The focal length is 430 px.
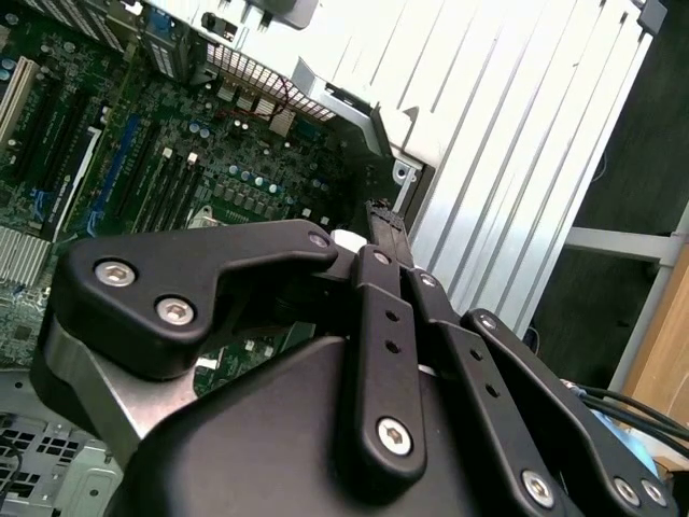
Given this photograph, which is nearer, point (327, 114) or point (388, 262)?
point (388, 262)

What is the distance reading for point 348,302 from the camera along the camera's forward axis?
10.9cm

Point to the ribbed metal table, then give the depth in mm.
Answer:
[506,129], 514 mm

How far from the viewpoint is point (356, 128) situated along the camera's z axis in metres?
0.320

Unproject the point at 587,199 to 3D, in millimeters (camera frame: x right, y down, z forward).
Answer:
(949, -214, 1644)

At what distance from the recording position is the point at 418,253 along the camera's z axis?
1.644ft

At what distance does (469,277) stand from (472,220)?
7.1 centimetres

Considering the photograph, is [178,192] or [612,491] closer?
[612,491]

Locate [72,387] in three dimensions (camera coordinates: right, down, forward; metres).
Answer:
(-0.052, 0.025, 0.080)

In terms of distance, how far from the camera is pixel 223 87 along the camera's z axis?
1.239 ft

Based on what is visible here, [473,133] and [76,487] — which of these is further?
[473,133]

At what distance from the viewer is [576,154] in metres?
0.553

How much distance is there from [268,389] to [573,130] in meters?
0.598

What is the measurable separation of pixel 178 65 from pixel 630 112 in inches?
73.94

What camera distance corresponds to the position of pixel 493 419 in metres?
0.079

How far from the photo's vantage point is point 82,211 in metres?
0.328

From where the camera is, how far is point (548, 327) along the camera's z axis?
1.587 metres
